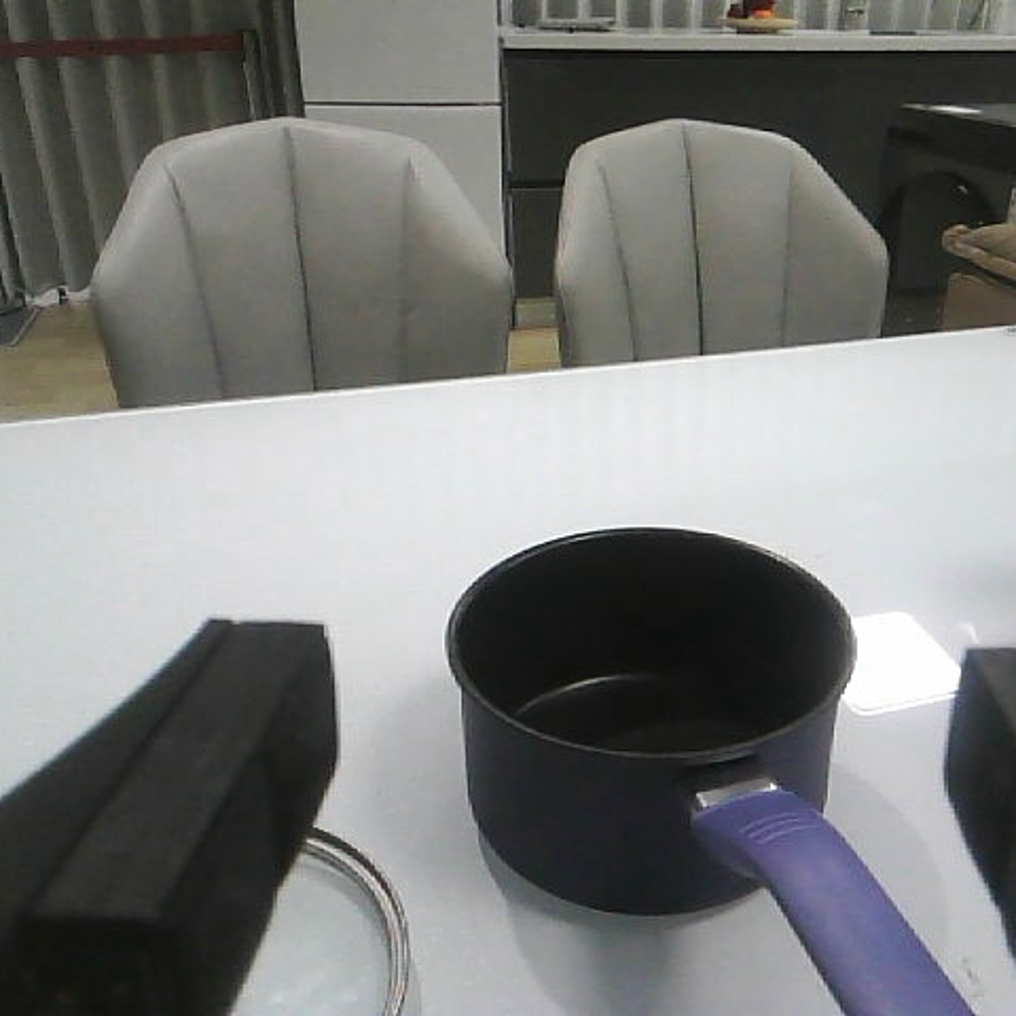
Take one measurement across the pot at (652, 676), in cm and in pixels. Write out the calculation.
True size ≈ 13.7 cm
Opposite edges: (499, 855), (827, 756)
Apparent size = sqrt((827 - 499)^2 + (855 - 756)^2) = 343 px
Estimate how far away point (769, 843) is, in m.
0.318
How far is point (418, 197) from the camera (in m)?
1.316
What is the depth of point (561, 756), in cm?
37.2
